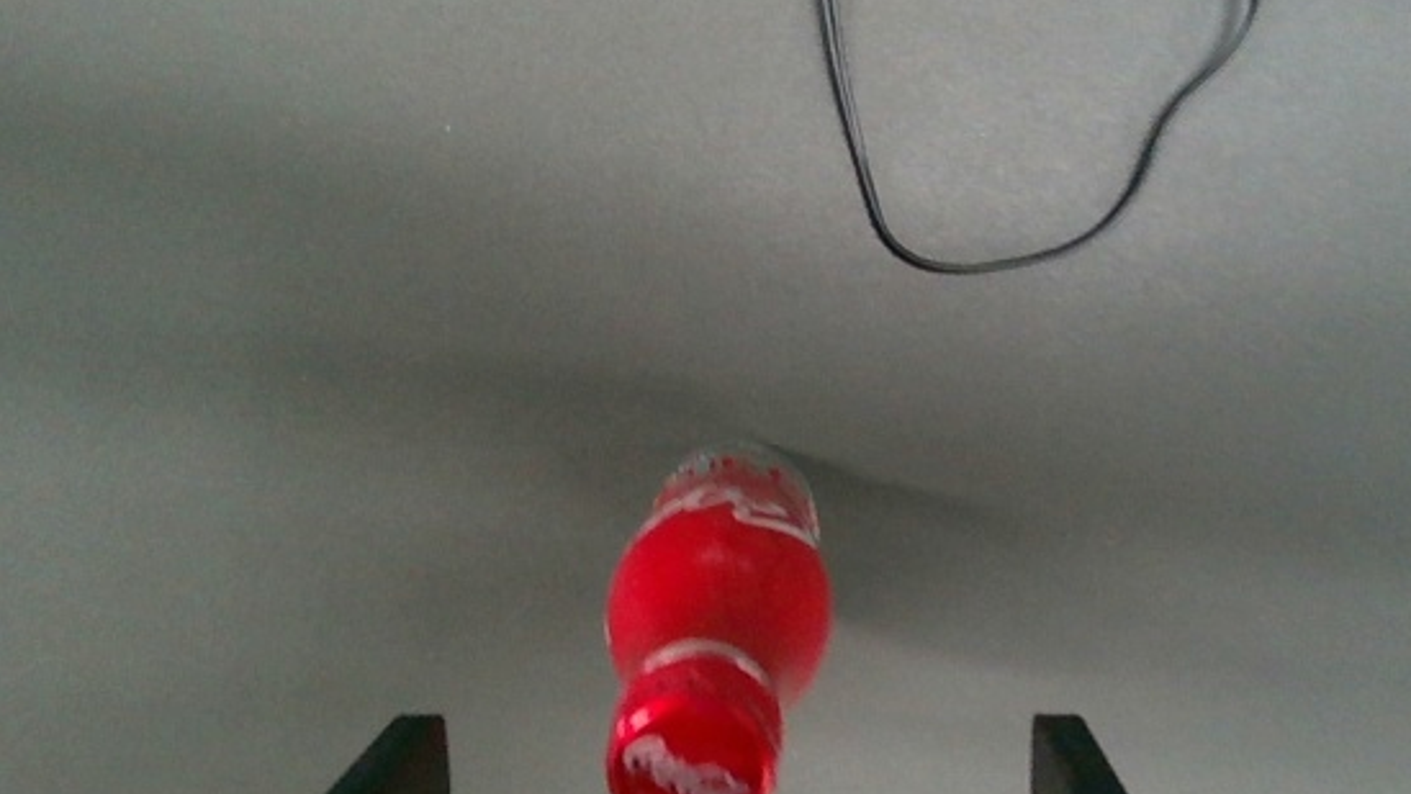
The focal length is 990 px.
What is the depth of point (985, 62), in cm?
32.2
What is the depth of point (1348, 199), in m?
0.329
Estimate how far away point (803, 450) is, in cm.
33.2
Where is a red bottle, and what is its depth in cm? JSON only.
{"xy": [718, 605], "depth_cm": 20.1}
